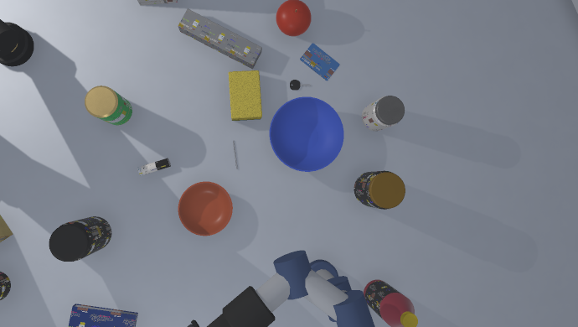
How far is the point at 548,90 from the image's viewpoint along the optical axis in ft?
3.554

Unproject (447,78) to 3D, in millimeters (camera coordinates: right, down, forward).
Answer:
(398, -214, 1053)

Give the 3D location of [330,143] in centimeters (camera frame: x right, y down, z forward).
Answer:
(9.8, -4.7, 99.2)

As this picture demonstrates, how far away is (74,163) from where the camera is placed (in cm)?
94.1

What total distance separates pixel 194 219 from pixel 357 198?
383 millimetres

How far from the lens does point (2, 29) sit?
820 mm

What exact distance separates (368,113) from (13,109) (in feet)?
2.640

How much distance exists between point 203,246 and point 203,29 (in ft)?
1.630

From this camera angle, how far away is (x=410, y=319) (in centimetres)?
81.5

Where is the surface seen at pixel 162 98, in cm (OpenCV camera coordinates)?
(-29.7, -15.2, 96.9)

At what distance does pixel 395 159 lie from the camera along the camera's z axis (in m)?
1.029

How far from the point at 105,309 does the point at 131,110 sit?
1.470 ft

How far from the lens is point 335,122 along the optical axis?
0.980 meters

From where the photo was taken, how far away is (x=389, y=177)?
89.7 cm

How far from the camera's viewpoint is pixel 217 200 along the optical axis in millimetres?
971

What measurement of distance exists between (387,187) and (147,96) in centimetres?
58.0

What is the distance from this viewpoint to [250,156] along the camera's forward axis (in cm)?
98.8
